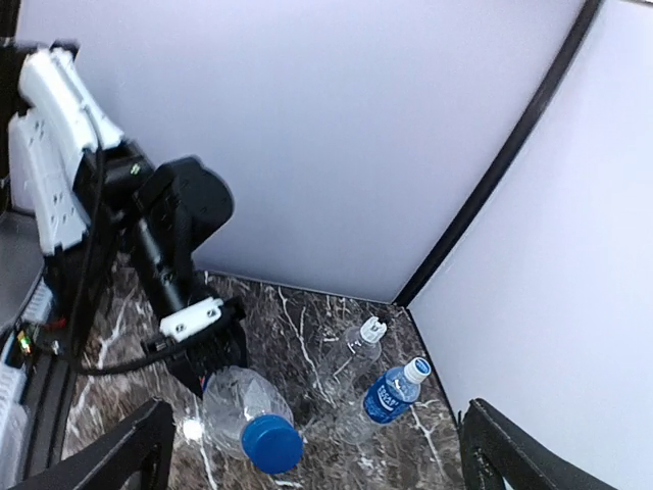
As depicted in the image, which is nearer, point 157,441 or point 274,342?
point 157,441

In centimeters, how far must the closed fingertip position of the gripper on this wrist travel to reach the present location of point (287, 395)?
50.1

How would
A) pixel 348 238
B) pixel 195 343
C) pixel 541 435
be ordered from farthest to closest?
1. pixel 348 238
2. pixel 541 435
3. pixel 195 343

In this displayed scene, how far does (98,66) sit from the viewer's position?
0.446 m

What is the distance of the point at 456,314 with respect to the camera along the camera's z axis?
0.764 metres

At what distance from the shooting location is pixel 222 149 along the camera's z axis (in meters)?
0.591

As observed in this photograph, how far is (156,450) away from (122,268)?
62.0 centimetres

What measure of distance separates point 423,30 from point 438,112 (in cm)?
16.8

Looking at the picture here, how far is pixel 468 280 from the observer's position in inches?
29.70

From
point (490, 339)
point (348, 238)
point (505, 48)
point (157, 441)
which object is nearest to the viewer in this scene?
point (157, 441)

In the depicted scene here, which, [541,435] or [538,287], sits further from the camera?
[538,287]

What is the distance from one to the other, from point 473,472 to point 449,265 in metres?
0.800

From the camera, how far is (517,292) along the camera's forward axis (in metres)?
0.620

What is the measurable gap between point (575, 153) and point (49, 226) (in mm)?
891

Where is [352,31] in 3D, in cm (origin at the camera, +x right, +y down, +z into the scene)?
(5.9, -35.3, 50.1)

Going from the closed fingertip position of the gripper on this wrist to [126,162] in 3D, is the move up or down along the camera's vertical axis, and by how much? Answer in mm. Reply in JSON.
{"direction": "up", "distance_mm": 132}

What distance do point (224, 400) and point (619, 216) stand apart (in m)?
0.642

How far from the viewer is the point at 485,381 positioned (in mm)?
633

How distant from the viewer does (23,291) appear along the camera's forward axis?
449mm

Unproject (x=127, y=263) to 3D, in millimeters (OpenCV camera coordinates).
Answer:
(-368, 35, 611)

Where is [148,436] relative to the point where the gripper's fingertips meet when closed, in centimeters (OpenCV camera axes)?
(-4.3, -0.3, -2.1)

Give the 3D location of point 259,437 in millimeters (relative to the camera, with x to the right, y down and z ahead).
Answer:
(-29, 97, 158)

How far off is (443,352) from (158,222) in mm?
713

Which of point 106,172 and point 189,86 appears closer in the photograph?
point 106,172

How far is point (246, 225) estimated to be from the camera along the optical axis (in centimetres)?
70.1

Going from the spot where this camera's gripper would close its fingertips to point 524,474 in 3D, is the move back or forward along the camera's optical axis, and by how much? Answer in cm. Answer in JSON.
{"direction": "back", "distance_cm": 3.8}

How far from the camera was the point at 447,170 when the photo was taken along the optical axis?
713mm
